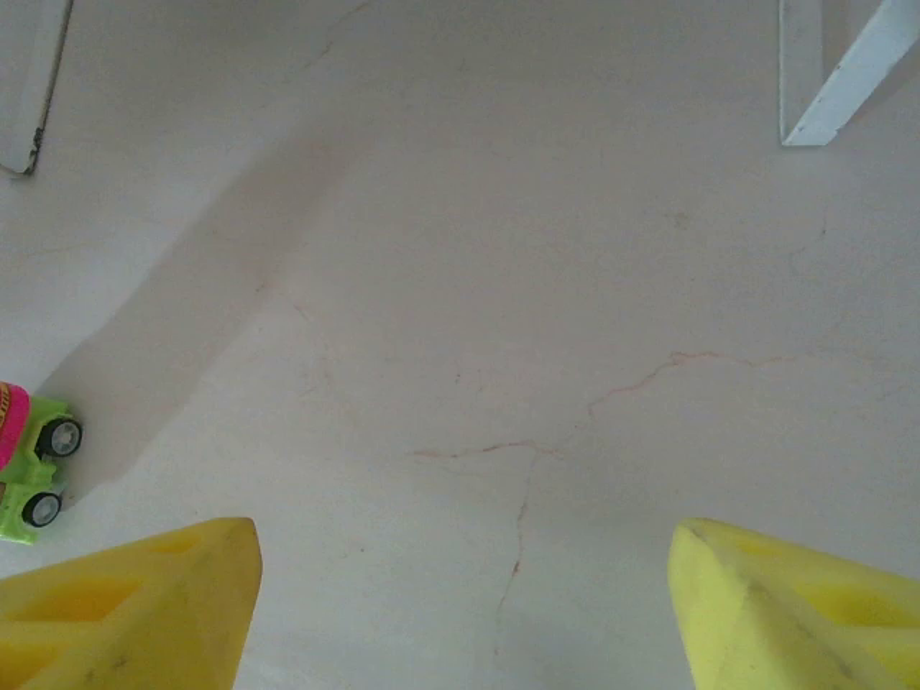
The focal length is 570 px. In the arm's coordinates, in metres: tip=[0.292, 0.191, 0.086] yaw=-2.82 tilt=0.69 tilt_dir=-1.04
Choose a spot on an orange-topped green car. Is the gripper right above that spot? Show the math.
Orange-topped green car: pixel (39, 430)
Going straight down, the gripper lands at: (507, 511)
Gap right in the image ≈ -0.150 m
Gap up in the image ≈ 0.024 m
Image right, in the arm's axes = (cos(yaw), sin(yaw)) = (cos(-2.82), sin(-2.82)) = (-0.949, -0.316)
Image up, in the arm's axes = (-sin(yaw), cos(yaw)) = (0.316, -0.949)
Move = gap right × image right + gap up × image up = -0.150 × (-0.949, -0.316) + 0.024 × (0.316, -0.949) = (0.150, 0.025) m
Target = tip + move = (0.292, 0.191) + (0.150, 0.025) = (0.442, 0.216) m
Length of the move = √(0.150² + 0.025²) = 0.152 m
Lined up (within 0.02 m)? 0.152 ≥ 0.02, so no
